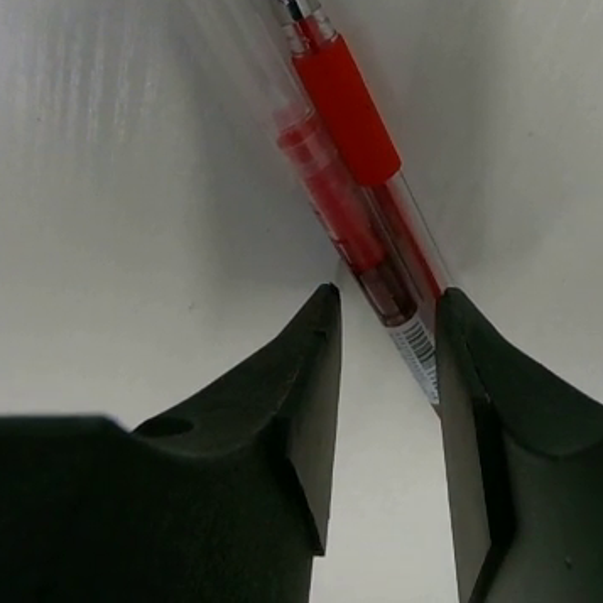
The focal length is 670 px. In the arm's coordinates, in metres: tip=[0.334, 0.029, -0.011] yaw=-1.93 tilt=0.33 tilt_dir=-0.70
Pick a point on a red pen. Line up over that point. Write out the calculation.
Red pen: at (227, 32)
Where the gripper would land: (385, 295)
Error right in the picture ≈ -0.028 m
Error up in the picture ≈ 0.060 m
Picture right, in the arm's axes = (cos(yaw), sin(yaw)) = (cos(-1.93), sin(-1.93)) = (-0.352, -0.936)
Picture up, in the arm's axes = (-sin(yaw), cos(yaw)) = (0.936, -0.352)
Move = error right · picture right + error up · picture up = -0.028 · (-0.352, -0.936) + 0.060 · (0.936, -0.352) = (0.066, 0.005) m
New position = tip + move = (0.334, 0.029) + (0.066, 0.005) = (0.400, 0.034) m
Length of the move = √(0.066² + 0.005²) = 0.066 m
Already lined up (within 0.02 m)? 0.066 ≥ 0.02, so no
